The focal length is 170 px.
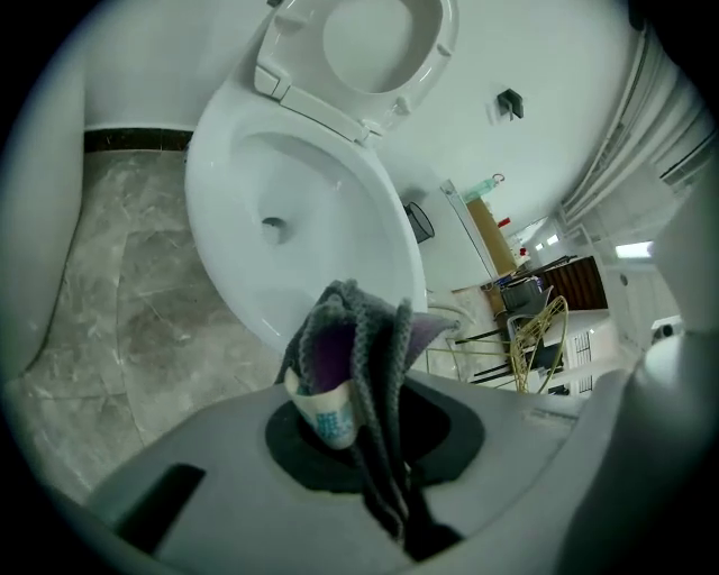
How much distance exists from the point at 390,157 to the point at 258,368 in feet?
3.563

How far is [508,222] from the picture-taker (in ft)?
4.051

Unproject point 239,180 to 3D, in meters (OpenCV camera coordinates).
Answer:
(-0.229, -0.193, 0.243)

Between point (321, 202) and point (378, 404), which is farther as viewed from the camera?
point (321, 202)

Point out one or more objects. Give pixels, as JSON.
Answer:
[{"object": "toilet", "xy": [225, 169]}, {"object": "grey cloth", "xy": [356, 338]}]

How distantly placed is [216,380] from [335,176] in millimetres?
560

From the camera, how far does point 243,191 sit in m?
0.265

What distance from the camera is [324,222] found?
0.391m

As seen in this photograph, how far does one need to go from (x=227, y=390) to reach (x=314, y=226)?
455mm

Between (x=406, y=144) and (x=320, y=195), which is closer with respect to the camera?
(x=320, y=195)

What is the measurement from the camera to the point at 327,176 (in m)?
0.363

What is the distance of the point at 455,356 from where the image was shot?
3.775ft

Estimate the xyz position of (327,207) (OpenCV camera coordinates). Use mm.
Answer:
(-89, -189, 390)

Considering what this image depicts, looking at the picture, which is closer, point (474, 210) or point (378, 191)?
point (378, 191)

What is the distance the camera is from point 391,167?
865 millimetres

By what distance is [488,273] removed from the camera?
87.4cm

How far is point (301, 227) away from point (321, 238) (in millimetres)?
70

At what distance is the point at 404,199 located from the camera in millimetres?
1166
